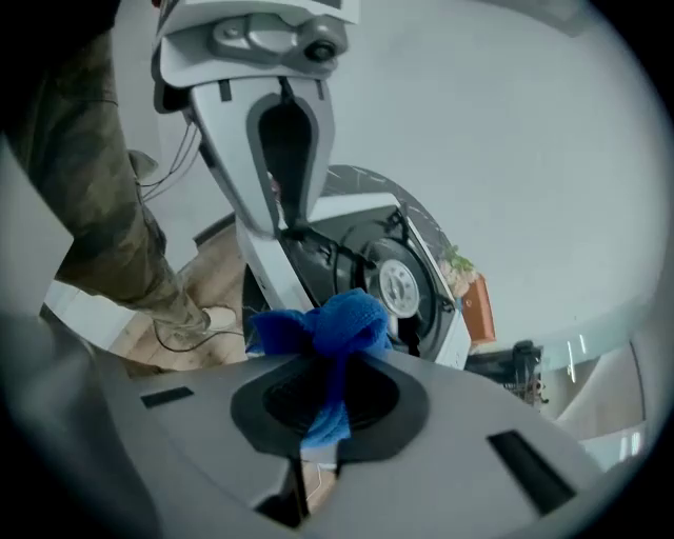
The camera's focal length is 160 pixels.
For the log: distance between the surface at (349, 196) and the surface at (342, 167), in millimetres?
237 mm.
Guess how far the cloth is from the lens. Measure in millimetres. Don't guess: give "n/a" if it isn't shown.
92 mm.
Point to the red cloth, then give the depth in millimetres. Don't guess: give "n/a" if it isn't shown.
n/a
